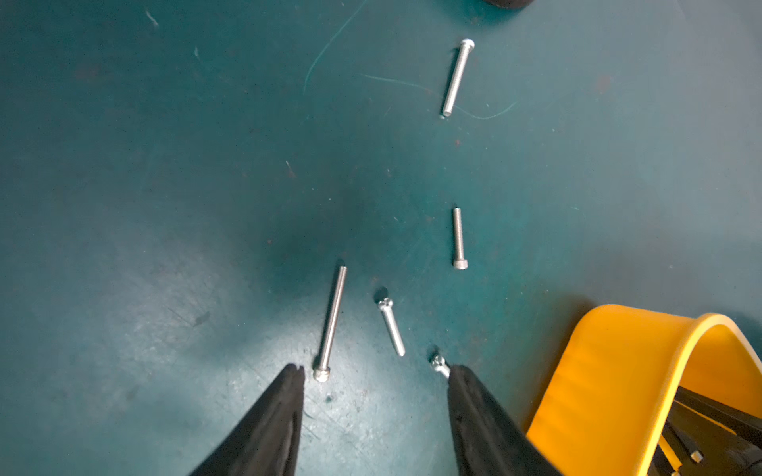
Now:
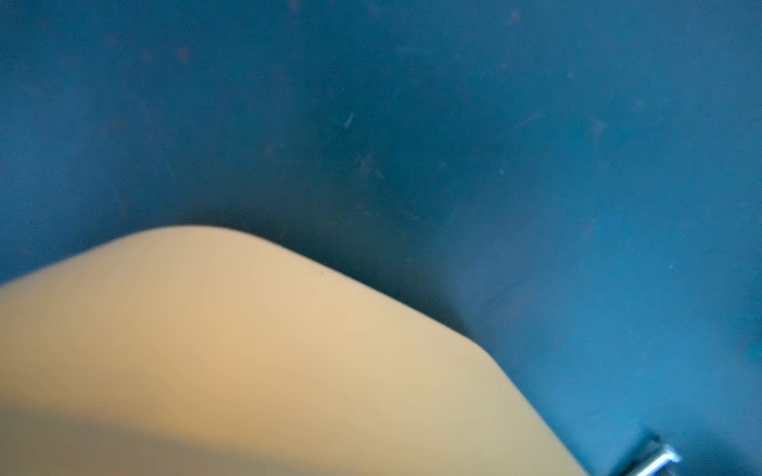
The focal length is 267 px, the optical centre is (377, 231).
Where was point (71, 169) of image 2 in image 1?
[584, 285]
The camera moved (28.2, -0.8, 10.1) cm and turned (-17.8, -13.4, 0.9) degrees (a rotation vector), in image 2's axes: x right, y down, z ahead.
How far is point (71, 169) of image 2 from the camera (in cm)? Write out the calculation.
Match in image 1: (584, 285)
Lens distortion: small
Without the rotation = (584, 285) rotated by (17.8, 13.4, -0.9) degrees = (704, 199)
Shift in x = 704 - 71 = 633 px
Pixels from centre = 704 - 377 = 327 px
Depth = (focal length * move right - pixels from centre * move ahead) / shift = (267 * 28.2 - 327 * 10.1) / 633 = (7529.4 - 3302.7) / 633 = 4226.7 / 633 = 6.7 cm
